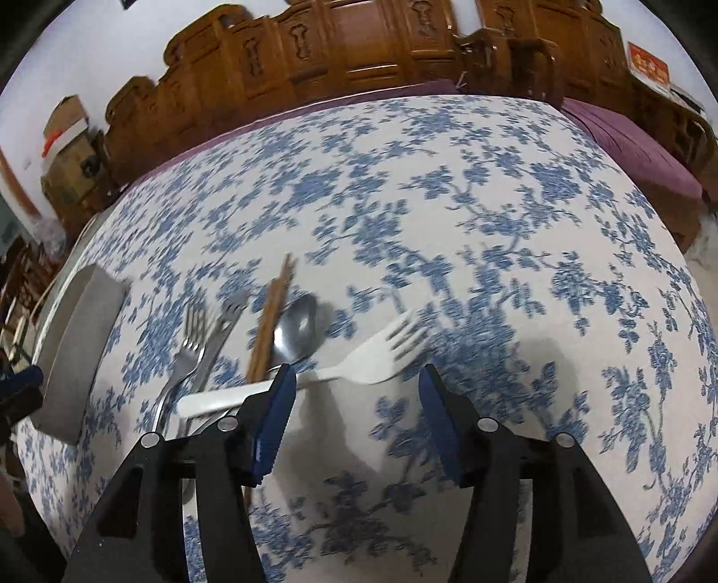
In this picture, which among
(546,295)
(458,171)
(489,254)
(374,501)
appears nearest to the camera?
(374,501)

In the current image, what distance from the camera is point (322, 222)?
0.688 feet

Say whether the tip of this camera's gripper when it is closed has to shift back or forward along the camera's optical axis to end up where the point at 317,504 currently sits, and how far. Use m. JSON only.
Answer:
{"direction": "back", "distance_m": 0.027}

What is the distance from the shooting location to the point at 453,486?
0.312 ft

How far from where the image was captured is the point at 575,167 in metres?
0.192

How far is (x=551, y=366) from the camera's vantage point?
0.365 ft

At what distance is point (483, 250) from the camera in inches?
6.29

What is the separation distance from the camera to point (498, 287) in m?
0.143

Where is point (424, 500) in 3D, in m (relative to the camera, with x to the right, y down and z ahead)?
(0.029, 0.085, 0.095)

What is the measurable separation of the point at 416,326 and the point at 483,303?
0.131 feet

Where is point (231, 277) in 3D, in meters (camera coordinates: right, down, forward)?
(-0.098, -0.019, 0.200)

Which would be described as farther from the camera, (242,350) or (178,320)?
(178,320)

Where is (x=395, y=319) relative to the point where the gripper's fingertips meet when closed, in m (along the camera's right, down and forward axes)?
(0.019, -0.028, 0.019)

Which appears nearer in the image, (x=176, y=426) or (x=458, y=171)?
(x=176, y=426)

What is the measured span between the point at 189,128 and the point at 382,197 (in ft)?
4.647

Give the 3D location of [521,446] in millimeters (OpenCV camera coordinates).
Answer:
(52, 45, 67)

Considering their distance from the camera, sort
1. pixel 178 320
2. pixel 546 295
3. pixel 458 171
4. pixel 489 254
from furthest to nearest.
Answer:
pixel 458 171 → pixel 178 320 → pixel 489 254 → pixel 546 295

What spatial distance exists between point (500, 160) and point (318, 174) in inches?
7.14

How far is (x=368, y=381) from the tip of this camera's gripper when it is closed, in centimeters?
0.5

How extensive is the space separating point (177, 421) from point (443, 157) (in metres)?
0.309

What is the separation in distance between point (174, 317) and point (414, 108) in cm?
40.6

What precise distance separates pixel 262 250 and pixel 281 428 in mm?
155

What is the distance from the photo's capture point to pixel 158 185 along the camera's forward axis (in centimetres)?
45.4

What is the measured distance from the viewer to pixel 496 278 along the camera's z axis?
0.480 ft

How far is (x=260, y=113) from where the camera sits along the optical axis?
36.67 inches

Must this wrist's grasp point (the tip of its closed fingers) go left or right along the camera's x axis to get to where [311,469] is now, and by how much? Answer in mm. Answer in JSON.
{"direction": "left", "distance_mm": 23}
